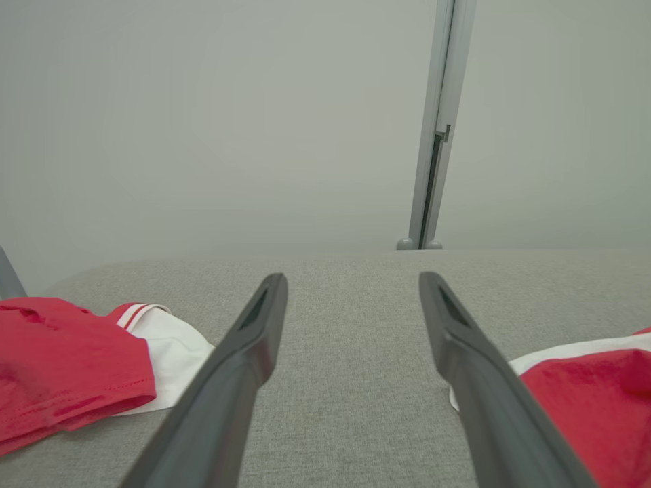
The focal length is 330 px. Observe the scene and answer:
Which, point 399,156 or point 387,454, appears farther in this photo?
point 399,156

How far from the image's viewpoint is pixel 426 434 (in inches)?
8.44

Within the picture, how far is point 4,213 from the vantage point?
0.779 m

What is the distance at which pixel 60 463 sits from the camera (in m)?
0.215

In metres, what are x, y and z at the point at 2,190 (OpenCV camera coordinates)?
(-0.687, -0.114, 0.754)

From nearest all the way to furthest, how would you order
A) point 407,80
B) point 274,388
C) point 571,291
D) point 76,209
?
point 274,388 < point 571,291 < point 407,80 < point 76,209

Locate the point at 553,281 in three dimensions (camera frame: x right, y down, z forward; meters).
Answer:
(0.284, 0.047, 0.382)

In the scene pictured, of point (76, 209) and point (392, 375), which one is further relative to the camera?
point (76, 209)

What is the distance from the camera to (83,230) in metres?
0.801

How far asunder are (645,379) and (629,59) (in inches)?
27.81

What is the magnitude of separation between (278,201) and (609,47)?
73.4cm

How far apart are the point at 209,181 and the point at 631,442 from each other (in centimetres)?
76.2

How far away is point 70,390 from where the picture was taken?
0.220m

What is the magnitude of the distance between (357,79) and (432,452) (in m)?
0.636

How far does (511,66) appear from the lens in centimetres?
61.2

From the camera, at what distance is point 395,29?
610 mm

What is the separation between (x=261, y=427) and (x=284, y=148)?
0.583 meters

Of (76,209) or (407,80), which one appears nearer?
(407,80)

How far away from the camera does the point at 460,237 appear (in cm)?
78.1

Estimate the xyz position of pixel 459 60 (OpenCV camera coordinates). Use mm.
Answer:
(256, -351, 618)

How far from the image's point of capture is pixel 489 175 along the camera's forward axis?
70.9 cm

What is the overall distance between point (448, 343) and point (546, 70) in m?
0.761

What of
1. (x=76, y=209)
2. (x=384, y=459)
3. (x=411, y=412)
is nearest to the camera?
(x=384, y=459)
